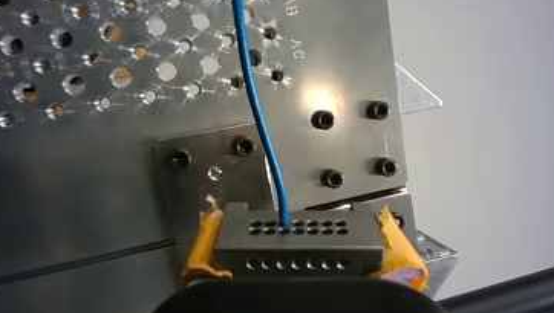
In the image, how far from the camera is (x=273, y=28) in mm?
221

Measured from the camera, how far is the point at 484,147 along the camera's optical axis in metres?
0.284

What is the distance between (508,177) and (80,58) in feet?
0.841

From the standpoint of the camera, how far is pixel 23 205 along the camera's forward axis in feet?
0.684

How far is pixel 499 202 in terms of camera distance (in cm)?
29.5

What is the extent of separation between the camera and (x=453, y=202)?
289 millimetres

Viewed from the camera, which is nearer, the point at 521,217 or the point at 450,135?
the point at 450,135

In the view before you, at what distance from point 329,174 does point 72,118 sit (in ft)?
0.402

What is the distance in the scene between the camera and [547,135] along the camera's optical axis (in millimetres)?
292

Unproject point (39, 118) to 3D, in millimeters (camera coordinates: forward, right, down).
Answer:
(205, -103, -17)

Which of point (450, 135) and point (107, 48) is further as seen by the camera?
point (450, 135)

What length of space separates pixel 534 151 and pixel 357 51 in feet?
0.489

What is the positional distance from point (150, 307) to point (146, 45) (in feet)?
0.409

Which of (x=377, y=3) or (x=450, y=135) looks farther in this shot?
(x=450, y=135)

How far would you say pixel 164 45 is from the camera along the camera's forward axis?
0.694 feet

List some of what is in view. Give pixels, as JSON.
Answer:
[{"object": "blue cable", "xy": [260, 121]}]

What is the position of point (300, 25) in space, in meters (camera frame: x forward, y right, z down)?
(0.223, 0.011, -0.063)

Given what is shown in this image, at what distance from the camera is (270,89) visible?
0.224 metres
